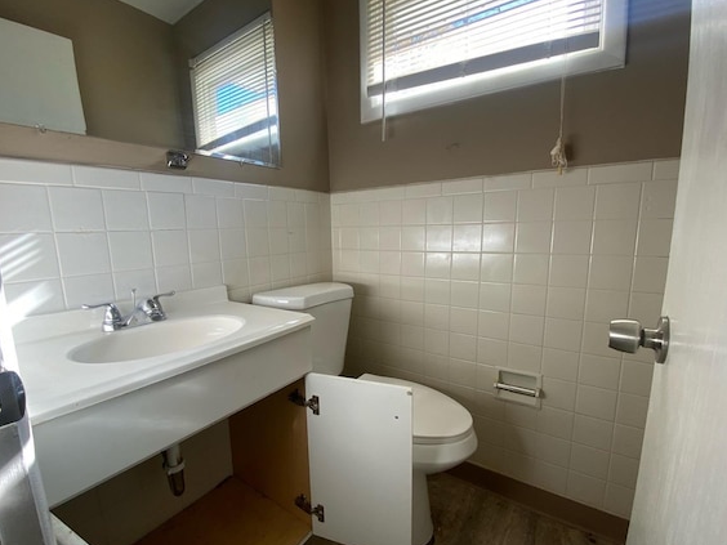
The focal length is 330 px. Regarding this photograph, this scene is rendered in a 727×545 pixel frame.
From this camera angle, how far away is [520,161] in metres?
1.16

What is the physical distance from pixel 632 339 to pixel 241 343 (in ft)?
2.39

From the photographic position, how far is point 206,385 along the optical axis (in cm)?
68

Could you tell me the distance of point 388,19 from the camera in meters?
1.36

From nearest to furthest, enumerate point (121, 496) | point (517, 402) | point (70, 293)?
point (70, 293) < point (121, 496) < point (517, 402)

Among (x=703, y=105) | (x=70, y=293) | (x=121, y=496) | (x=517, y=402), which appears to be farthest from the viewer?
(x=517, y=402)

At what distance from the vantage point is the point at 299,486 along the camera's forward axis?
1.09 m

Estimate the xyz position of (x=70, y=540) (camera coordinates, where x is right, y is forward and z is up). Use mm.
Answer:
(-371, 381, -340)

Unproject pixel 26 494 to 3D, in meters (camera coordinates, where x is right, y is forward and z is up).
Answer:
(-0.32, 0.28, -0.21)

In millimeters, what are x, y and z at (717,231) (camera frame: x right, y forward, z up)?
(314, 308, 36)

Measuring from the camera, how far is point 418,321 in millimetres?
1421

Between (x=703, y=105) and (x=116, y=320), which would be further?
(x=116, y=320)

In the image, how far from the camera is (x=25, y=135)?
0.74 metres

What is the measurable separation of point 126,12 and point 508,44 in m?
1.19

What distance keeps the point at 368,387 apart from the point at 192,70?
3.84ft

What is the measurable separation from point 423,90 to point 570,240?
78 centimetres

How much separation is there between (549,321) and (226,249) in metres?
1.17

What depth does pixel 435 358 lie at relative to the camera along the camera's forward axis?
1.39 m

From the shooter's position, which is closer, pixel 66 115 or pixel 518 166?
pixel 66 115

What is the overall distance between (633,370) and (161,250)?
151 cm

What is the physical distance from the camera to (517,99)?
1.15 meters

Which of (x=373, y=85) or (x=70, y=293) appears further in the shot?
(x=373, y=85)

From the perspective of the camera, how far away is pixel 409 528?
0.91 m
